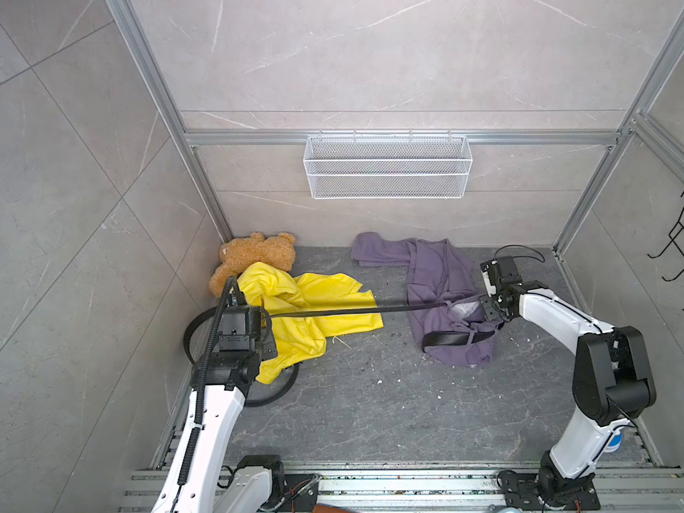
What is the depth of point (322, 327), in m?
1.02
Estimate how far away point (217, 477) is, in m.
0.44
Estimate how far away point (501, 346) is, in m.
0.99
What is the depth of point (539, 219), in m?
1.18
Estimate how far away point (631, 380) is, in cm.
50.3
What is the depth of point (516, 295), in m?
0.69
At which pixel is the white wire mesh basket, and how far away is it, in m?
(344, 173), 0.951 m
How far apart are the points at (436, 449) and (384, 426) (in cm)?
13.3
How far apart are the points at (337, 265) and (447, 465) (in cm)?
68.7
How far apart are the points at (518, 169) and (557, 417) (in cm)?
70.1
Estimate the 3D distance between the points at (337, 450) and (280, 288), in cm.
43.7
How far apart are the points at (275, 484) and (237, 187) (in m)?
0.84
